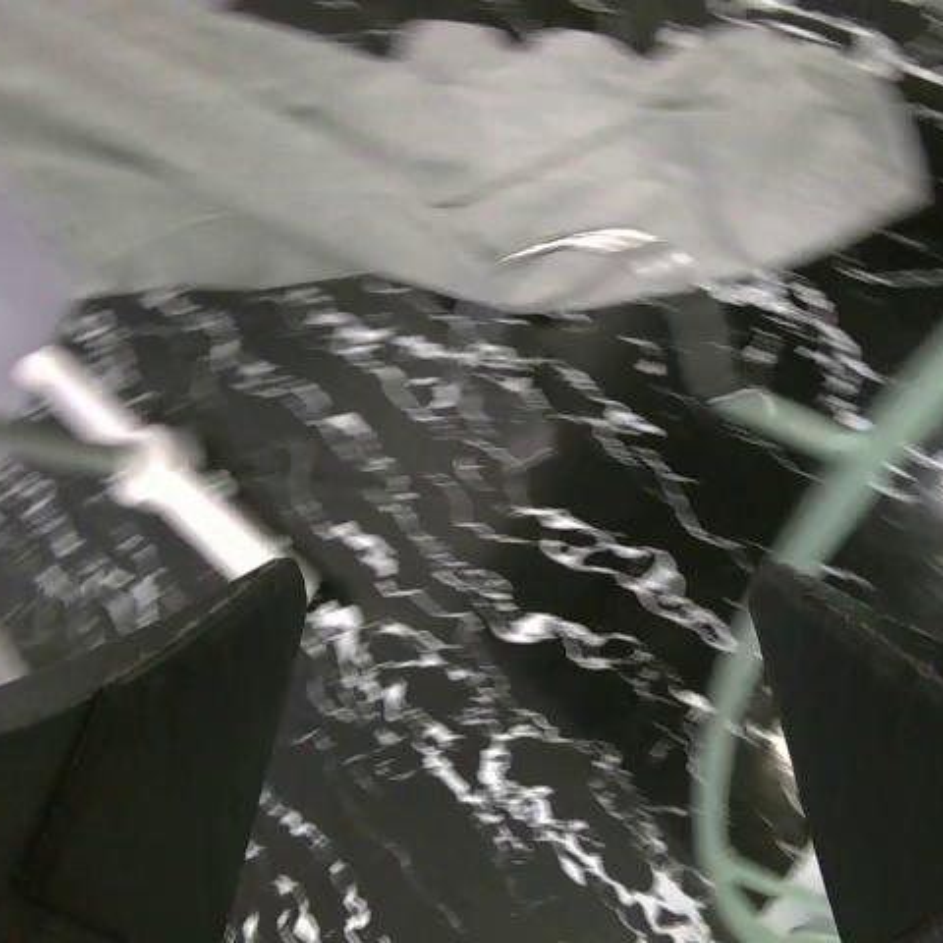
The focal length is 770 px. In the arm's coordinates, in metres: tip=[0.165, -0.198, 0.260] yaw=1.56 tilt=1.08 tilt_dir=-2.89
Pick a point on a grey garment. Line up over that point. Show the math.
Grey garment: pixel (199, 146)
Going straight down, the gripper lands at: (769, 592)
Offset right in the picture ≈ -0.222 m
Offset up in the picture ≈ 0.204 m
Picture right, in the arm's axes = (cos(yaw), sin(yaw)) = (cos(1.56), sin(1.56)) = (0.011, 1.000)
Picture up, in the arm's axes = (-sin(yaw), cos(yaw)) = (-1.000, 0.011)
Move = offset right × picture right + offset up × picture up = -0.222 × (0.011, 1.000) + 0.204 × (-1.000, 0.011) = (-0.206, -0.220) m
Goal = tip + move = (0.165, -0.198) + (-0.206, -0.220) = (-0.041, -0.418) m
Length of the move = √((-0.206)² + (-0.220)²) = 0.301 m
Lined up before moving (within 0.02 m)? 0.301 ≥ 0.02, so no
